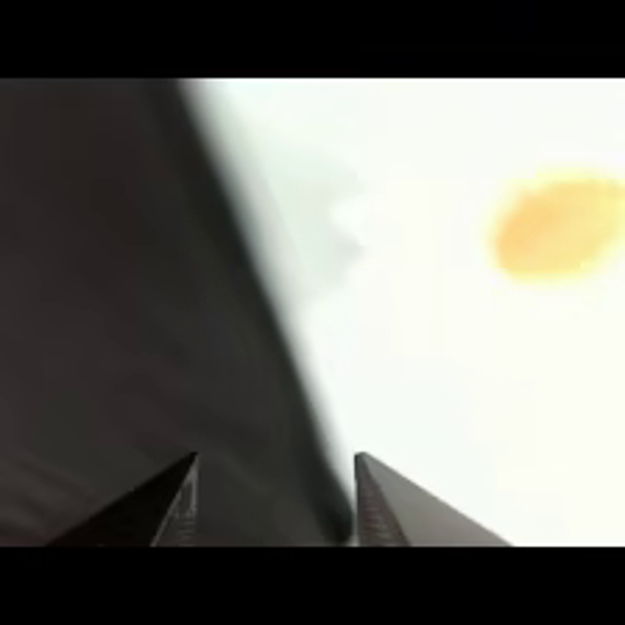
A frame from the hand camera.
Which is nearer to the camera, would you say: the spot at column 470, row 475 or the spot at column 344, row 126?
A: the spot at column 344, row 126
B: the spot at column 470, row 475
A
The spot at column 313, row 171 from the spot at column 470, row 475, distance?
A: 124 millimeters
B: 67 millimeters
C: 230 millimeters
A
From the spot at column 191, row 193, how far is the spot at column 344, row 126?
A: 232 millimeters
B: 121 millimeters
C: 63 millimeters
D: 445 millimeters
C
